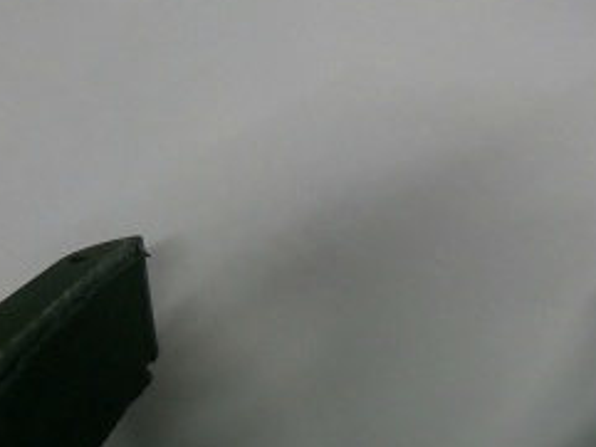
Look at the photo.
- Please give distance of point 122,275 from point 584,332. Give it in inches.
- 3.3 inches
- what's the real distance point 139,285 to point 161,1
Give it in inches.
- 3.5 inches
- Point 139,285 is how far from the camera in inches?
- 3.4 inches
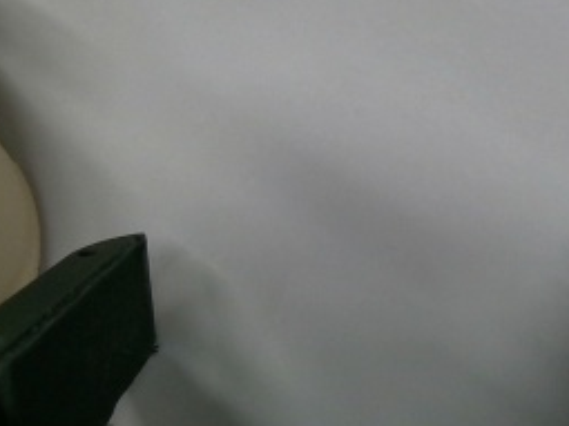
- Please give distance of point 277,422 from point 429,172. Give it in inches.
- 3.1 inches
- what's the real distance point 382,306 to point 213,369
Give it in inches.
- 1.9 inches
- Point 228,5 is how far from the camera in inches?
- 6.0 inches
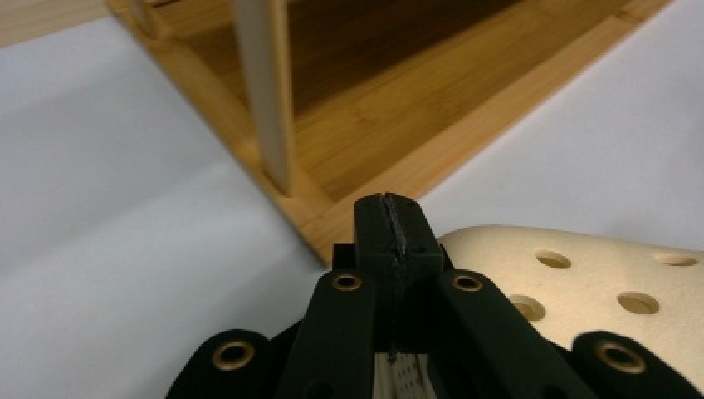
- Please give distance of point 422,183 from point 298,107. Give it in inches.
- 3.2 inches
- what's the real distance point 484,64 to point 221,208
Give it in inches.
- 7.3 inches
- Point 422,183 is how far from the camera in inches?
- 6.9 inches
